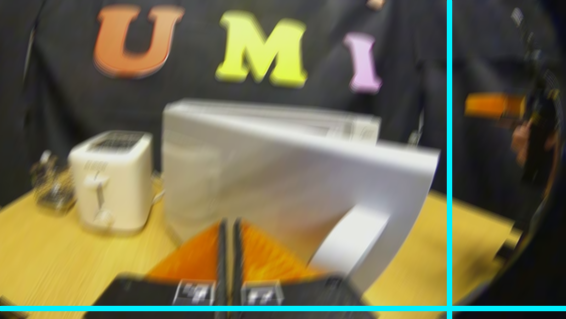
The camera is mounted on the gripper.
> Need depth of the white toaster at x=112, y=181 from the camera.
Somewhere near 0.256 m.
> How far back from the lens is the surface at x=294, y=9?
It's 0.731 m away.
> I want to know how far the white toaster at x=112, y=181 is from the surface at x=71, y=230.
I'd say 0.154 m.
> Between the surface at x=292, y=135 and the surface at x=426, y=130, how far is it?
1.185 m
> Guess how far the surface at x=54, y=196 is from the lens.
Estimated at 0.255 m.
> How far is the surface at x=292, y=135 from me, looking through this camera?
Looks like 0.143 m.
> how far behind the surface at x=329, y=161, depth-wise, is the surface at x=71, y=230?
It's 0.111 m farther away.
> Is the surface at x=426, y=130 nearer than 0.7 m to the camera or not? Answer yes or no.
No.
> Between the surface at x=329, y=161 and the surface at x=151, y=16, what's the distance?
roughly 0.804 m
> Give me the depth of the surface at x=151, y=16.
The surface at x=151, y=16 sits about 0.518 m away.
